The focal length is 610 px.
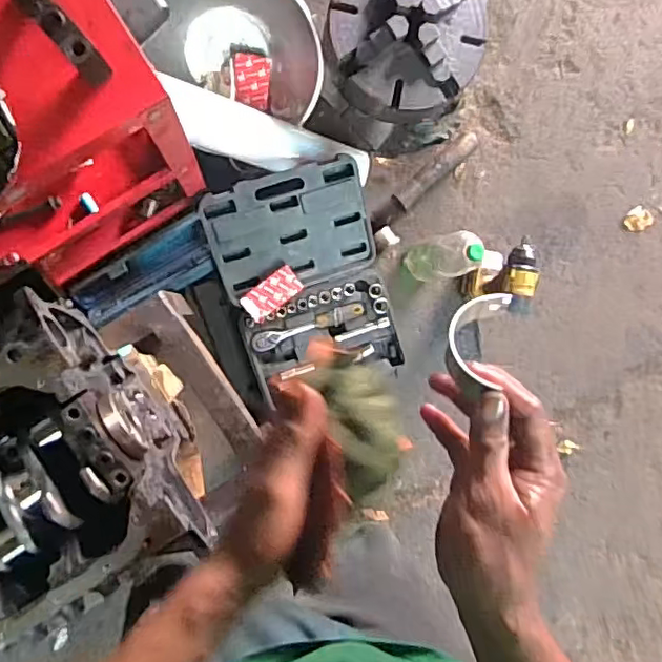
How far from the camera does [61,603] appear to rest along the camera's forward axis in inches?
28.01

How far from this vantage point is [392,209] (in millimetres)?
1374

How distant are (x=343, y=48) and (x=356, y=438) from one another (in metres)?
0.921

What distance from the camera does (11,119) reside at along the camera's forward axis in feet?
1.992

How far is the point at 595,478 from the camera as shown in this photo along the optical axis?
1548 mm

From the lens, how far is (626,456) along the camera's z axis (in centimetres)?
156.3

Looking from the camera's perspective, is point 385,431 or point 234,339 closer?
point 385,431

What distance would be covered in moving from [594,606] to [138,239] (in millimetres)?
1440

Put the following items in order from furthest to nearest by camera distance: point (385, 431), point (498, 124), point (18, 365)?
point (498, 124) > point (18, 365) > point (385, 431)

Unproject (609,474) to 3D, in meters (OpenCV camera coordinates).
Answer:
(0.715, 0.368, 1.554)

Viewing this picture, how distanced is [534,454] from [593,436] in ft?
4.347

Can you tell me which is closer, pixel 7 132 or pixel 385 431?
pixel 385 431

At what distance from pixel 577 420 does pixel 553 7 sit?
1.011 m

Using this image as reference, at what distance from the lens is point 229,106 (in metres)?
1.271

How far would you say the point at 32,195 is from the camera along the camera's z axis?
0.920 metres

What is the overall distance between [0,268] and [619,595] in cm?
162.6

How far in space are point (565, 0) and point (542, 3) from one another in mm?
62

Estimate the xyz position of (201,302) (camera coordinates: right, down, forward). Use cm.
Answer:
(-28.7, -6.4, 133.9)

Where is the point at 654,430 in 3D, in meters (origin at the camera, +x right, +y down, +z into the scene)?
(0.842, 0.259, 1.580)

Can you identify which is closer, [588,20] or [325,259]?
[325,259]

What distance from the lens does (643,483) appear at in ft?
5.172

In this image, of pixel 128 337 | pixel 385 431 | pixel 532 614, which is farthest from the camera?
pixel 128 337

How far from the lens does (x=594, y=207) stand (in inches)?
59.09
